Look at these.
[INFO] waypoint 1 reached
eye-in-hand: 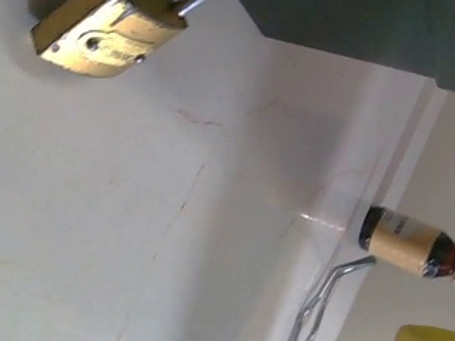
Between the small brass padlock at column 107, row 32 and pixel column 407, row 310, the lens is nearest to the small brass padlock at column 107, row 32.
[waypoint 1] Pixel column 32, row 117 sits 14cm from the camera.
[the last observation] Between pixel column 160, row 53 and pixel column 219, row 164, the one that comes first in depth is pixel column 160, row 53.
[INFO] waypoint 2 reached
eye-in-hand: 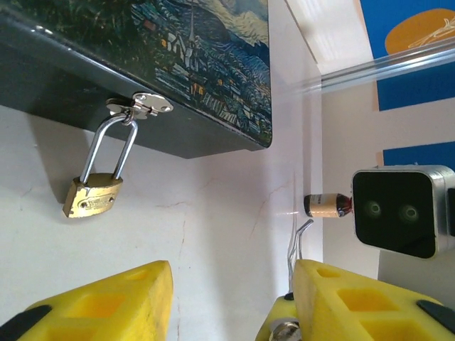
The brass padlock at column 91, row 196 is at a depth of 17cm.
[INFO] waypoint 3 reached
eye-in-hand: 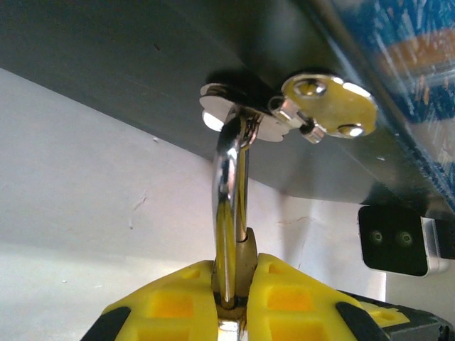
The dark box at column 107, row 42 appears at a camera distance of 5cm.
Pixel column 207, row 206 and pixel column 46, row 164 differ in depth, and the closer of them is pixel column 46, row 164.
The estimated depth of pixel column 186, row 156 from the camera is 13cm.
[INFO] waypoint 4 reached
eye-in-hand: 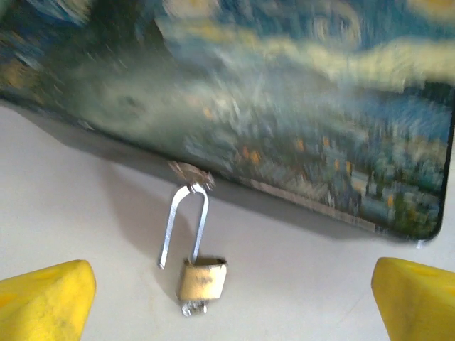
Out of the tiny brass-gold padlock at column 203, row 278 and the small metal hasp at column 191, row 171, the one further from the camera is the tiny brass-gold padlock.
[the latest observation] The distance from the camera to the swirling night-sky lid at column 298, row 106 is 14cm.
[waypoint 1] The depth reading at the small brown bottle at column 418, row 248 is 50cm.
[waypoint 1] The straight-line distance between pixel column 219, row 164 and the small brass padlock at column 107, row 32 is 12cm.
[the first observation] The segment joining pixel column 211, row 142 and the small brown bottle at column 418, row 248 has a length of 33cm.
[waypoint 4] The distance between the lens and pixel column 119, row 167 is 21cm.
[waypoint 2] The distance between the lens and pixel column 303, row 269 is 8cm.
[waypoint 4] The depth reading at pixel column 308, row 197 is 13cm.
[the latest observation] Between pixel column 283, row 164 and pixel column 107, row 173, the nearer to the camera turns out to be pixel column 283, row 164.
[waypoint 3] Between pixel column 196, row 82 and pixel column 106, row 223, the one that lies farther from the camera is pixel column 106, row 223.
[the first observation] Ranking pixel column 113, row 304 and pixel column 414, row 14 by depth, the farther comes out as pixel column 113, row 304.
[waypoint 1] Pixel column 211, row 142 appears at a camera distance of 23cm.
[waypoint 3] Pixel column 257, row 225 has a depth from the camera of 16cm.
